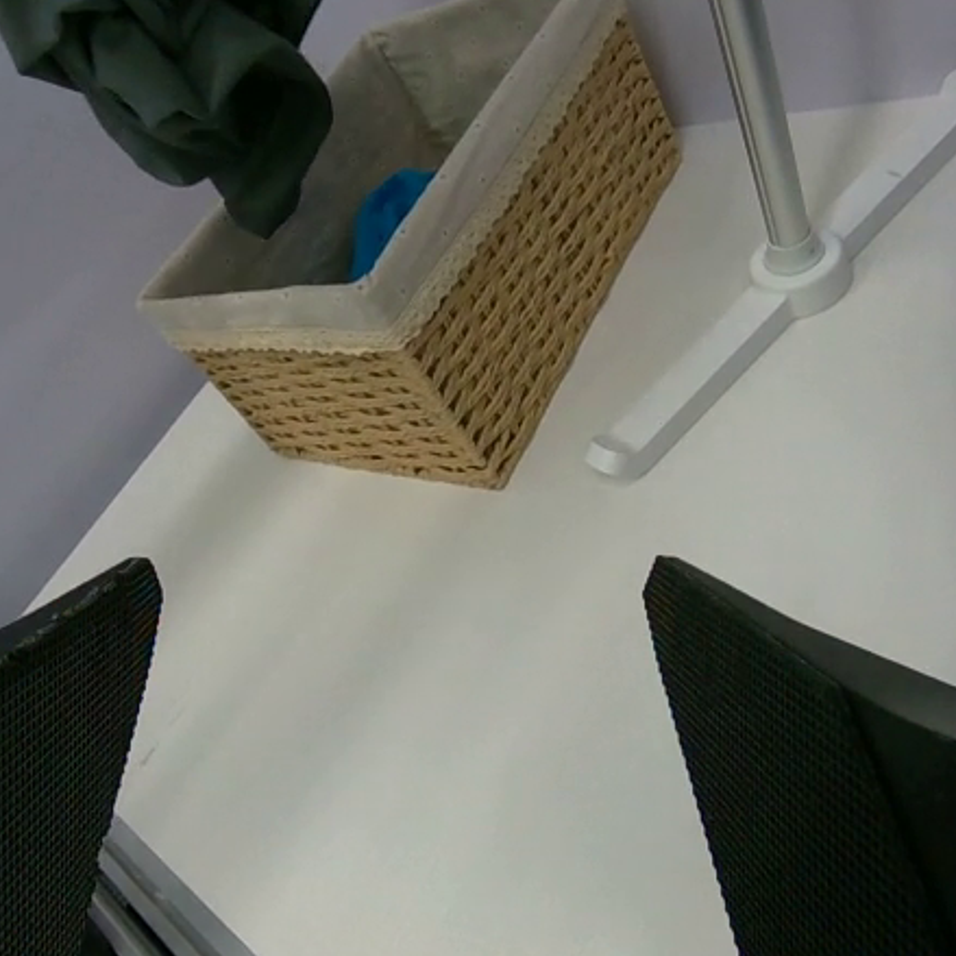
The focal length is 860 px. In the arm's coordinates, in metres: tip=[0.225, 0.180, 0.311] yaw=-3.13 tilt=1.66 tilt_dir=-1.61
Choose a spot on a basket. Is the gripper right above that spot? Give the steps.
Basket: pixel (417, 371)
Going straight down, the gripper lands: below the picture
Gap right in the picture ~ -0.091 m
Gap up in the picture ~ 0.309 m
Picture right, in the arm's axes = (cos(yaw), sin(yaw)) = (cos(-3.13), sin(-3.13)) = (-1.000, -0.012)
Picture up, in the arm's axes = (-sin(yaw), cos(yaw)) = (0.012, -1.000)
Move = gap right * picture right + gap up * picture up = -0.091 * (-1.000, -0.012) + 0.309 * (0.012, -1.000) = (0.095, -0.308) m
New position = tip + move = (0.225, 0.180) + (0.095, -0.308) = (0.320, -0.128) m
Distance to move = sqrt(0.095**2 + (-0.308)**2) = 0.322 m
Lined up (within 0.02 m)? 0.322 >= 0.02, so no
